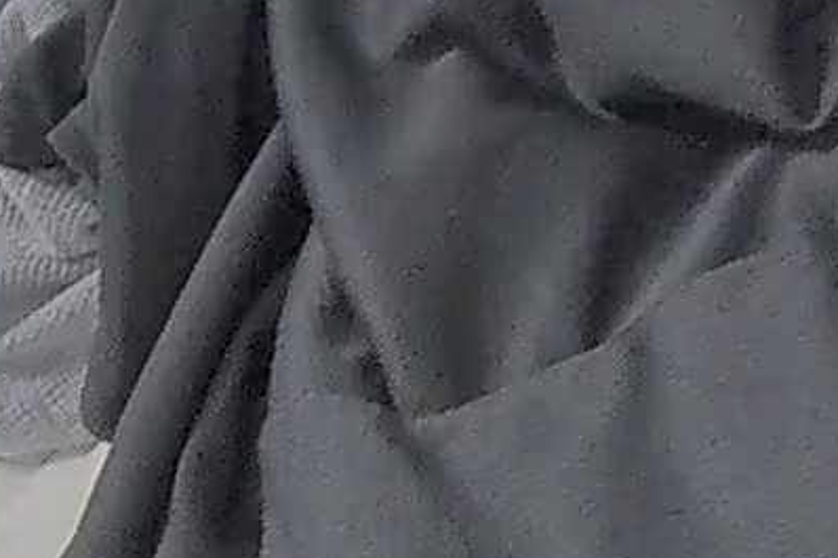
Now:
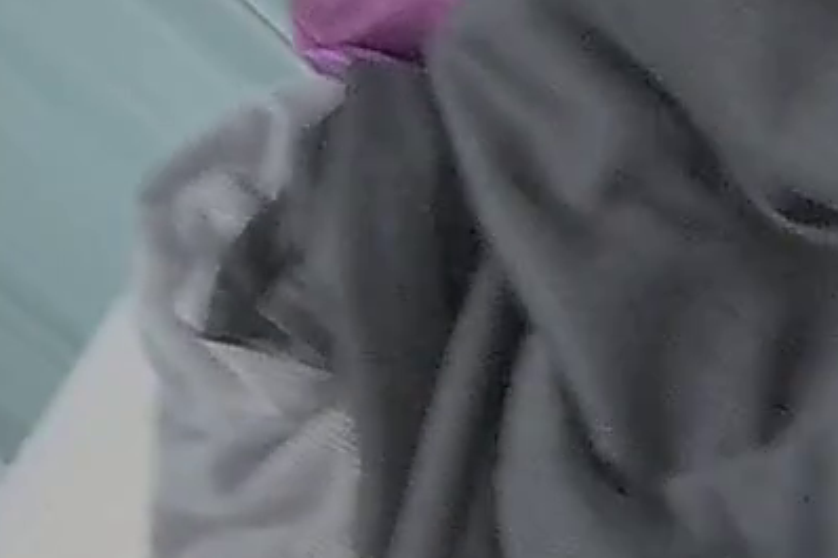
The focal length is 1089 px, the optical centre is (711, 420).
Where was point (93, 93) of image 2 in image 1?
out of view
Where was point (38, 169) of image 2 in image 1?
out of view
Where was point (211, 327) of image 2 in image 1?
out of view
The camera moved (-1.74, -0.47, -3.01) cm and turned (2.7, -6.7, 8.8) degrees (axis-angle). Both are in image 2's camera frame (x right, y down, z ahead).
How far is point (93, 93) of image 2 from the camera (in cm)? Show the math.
In image 1: out of view, so can't triangulate
Estimated depth ≈ 169.9 cm
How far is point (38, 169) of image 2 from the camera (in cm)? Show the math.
In image 1: out of view, so can't triangulate
Estimated depth ≈ 183.0 cm
